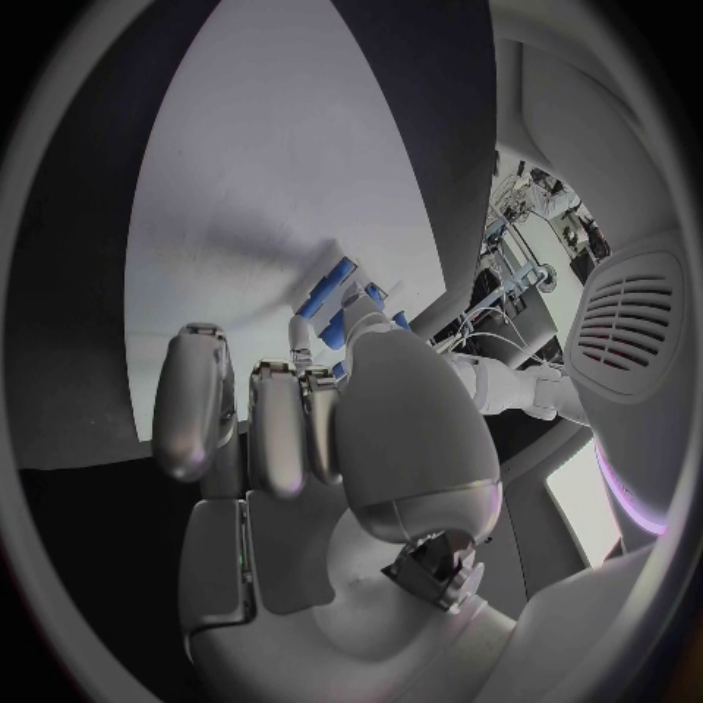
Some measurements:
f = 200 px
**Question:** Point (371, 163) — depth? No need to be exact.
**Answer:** 9 cm.

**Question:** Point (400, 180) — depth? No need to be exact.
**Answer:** 11 cm.

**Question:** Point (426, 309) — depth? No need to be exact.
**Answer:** 38 cm.

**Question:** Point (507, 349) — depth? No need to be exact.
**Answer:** 121 cm.

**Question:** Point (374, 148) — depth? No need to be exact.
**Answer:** 9 cm.

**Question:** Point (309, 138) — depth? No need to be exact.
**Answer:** 7 cm.

